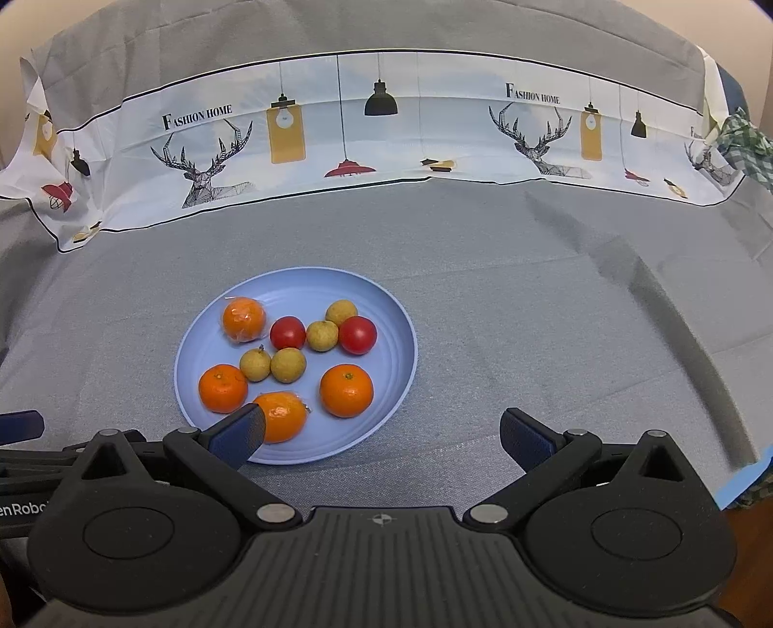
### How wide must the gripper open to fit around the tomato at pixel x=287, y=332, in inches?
1.2in

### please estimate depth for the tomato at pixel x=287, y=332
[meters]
0.290m

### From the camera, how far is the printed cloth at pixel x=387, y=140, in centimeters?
59.7cm

